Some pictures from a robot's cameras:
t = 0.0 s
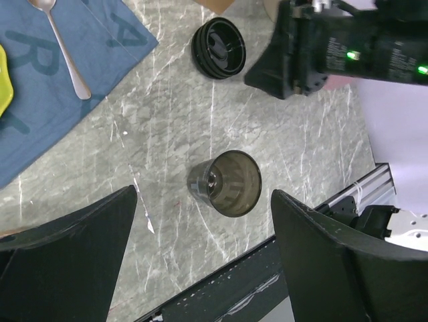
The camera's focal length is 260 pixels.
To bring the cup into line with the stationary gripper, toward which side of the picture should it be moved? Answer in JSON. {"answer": "left"}
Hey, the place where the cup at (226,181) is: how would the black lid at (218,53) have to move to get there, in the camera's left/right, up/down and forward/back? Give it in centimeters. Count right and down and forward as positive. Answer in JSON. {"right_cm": 1.2, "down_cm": 20.7, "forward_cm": 0.0}
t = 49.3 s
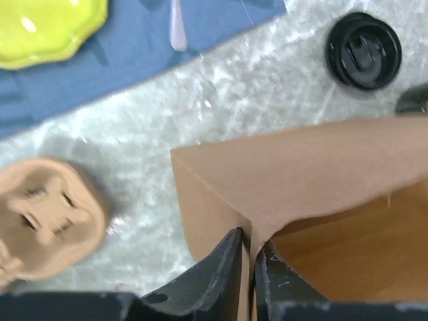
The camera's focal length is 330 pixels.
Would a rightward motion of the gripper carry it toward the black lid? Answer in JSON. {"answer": true}
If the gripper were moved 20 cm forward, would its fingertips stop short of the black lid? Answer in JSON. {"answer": true}
